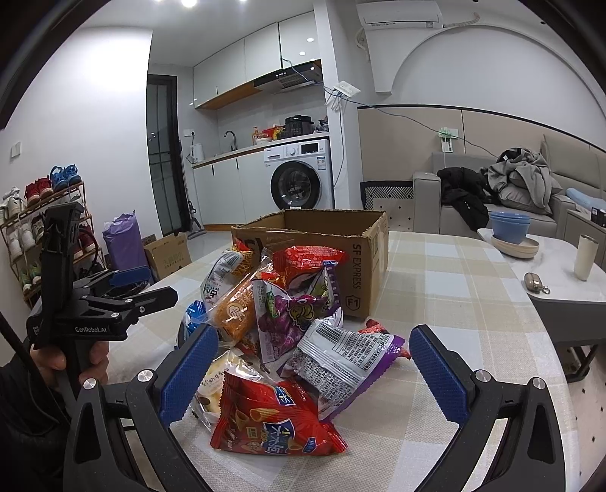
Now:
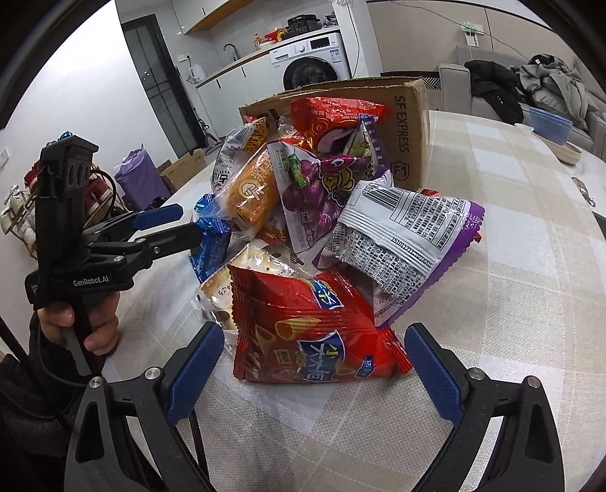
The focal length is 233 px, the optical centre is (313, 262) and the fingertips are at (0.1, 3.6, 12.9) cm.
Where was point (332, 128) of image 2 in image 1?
[301, 273]
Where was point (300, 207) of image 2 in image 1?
[271, 330]
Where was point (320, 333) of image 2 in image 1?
[279, 419]
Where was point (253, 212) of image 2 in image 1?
[235, 329]
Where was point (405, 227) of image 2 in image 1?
[341, 355]
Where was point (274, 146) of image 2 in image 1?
[257, 283]
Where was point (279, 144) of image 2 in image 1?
[261, 282]
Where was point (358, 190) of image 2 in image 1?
[313, 327]
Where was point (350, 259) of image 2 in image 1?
[303, 374]
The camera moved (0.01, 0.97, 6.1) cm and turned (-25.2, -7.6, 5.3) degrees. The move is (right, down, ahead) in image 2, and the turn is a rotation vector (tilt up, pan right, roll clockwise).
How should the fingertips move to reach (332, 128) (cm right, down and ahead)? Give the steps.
In image 1: (301, 273)
Lens distortion: too large to triangulate
Depth by eye: about 14.7 cm
Right of the camera: about 1.4 cm
Down from the camera: about -9.6 cm
Offset = (right, down, depth) - fingertips = (1.4, -9.6, 14.7) - (0.1, 3.6, 12.9) = (1.3, -13.2, 1.8) cm
Between the fingers? no
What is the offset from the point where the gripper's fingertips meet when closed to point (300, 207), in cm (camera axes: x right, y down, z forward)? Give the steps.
In image 1: (271, 330)
Lens distortion: too large to triangulate
Depth by eye: about 16.7 cm
Right of the camera = (x - centre x) * depth / focal length = (300 - 313) * 16.7 / 233 = -0.9 cm
Down from the camera = (y - centre y) * depth / focal length = (207 - 262) * 16.7 / 233 = -3.9 cm
Offset = (right, down, depth) - fingertips = (-0.9, -3.9, 16.7) - (0.1, 3.6, 12.9) = (-1.0, -7.5, 3.8) cm
Between the fingers? no
